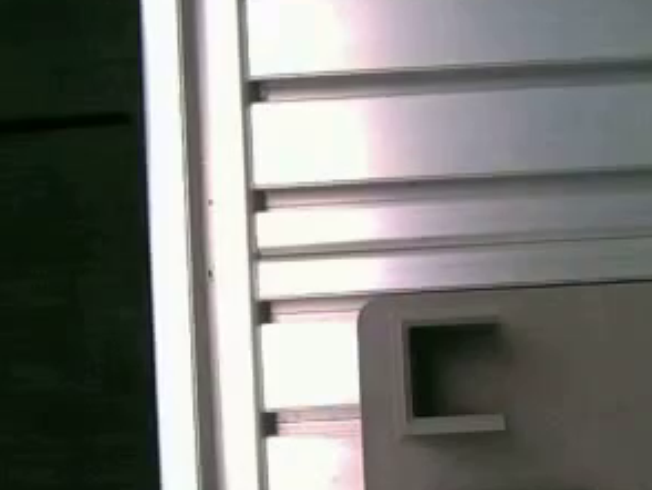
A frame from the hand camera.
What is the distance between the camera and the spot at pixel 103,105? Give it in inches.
49.7 in.

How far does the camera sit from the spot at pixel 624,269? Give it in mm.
305 mm.

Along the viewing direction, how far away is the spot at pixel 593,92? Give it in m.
0.318 m.

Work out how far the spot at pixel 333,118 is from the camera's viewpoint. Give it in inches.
13.0 in.

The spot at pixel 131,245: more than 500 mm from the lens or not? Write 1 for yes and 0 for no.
1

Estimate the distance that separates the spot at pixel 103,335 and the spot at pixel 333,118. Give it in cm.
93.9 cm.

